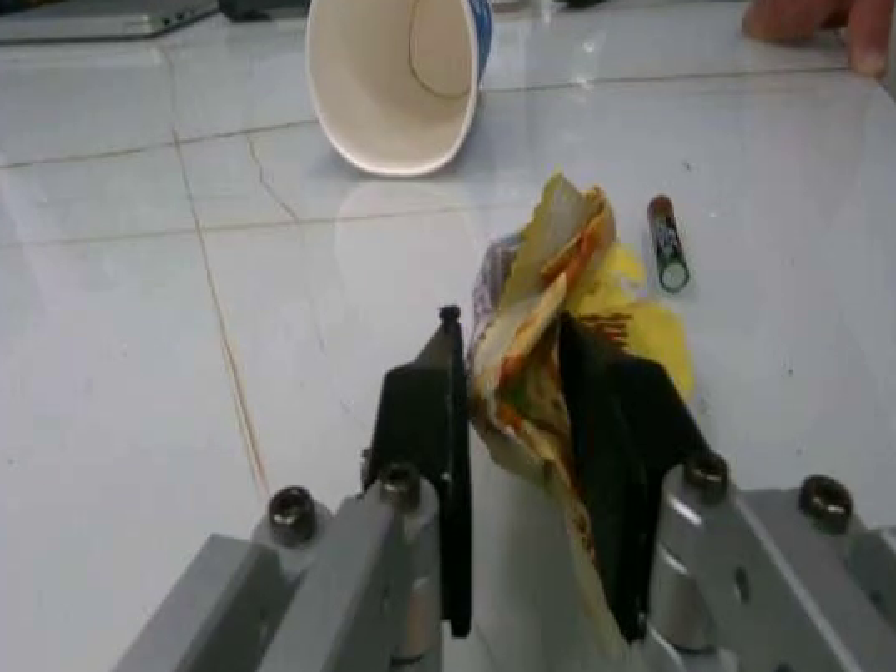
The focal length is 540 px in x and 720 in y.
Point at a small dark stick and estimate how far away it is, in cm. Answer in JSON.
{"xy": [664, 240], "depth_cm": 21.4}
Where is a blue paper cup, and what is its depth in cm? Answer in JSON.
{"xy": [394, 59], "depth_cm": 34.7}
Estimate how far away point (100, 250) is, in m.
0.275
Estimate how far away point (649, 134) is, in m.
0.311
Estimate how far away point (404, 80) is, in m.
0.358
